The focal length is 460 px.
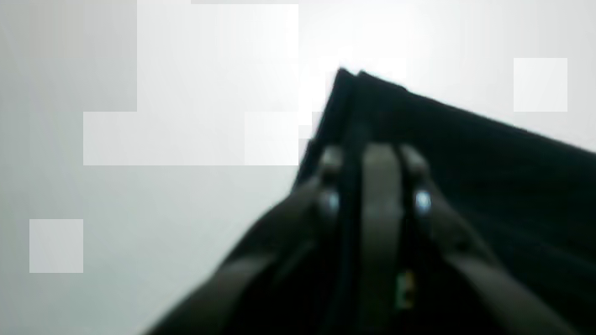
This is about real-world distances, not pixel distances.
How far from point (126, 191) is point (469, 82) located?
157 millimetres

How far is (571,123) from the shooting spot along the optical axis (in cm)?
18.8

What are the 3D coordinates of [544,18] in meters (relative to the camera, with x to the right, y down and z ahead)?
(0.110, -0.066, 0.195)

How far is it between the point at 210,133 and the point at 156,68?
36 millimetres

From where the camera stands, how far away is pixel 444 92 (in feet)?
0.64

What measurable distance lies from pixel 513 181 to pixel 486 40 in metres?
0.07

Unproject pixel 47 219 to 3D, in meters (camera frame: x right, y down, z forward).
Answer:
(-0.106, 0.023, 0.211)

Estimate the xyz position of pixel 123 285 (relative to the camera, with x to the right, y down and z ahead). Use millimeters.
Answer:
(-73, 51, 203)

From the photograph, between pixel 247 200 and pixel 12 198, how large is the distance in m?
0.10

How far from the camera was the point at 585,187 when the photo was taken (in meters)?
0.17

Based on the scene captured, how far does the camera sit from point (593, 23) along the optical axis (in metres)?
0.19

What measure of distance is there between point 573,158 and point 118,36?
20.1cm

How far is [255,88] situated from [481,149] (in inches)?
3.97

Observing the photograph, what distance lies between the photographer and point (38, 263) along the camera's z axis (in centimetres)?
20.7

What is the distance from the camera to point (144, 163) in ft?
0.70

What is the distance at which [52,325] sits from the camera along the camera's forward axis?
0.20m

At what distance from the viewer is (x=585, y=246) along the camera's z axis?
16.8 cm

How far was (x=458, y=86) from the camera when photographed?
0.20m
